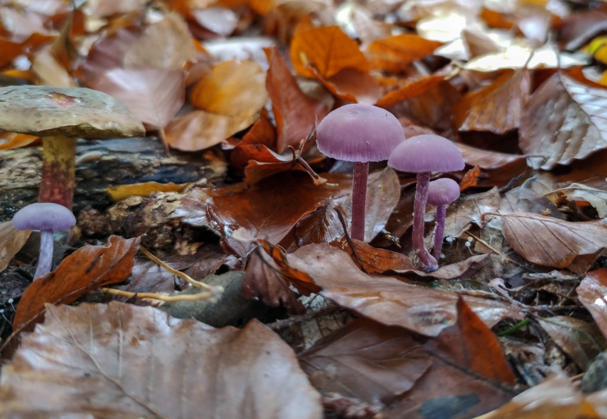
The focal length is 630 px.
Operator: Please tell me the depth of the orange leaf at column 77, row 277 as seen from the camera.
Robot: Its depth is about 22.5 cm.
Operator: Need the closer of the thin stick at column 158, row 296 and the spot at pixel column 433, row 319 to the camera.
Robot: The spot at pixel column 433, row 319 is closest.
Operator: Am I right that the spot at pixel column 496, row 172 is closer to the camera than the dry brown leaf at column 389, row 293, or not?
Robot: no
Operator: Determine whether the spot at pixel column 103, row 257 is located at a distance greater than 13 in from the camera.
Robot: no
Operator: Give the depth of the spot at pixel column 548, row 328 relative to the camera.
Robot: 20.5 cm, roughly.
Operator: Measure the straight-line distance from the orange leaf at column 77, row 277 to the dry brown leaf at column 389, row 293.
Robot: Around 11.1 cm.
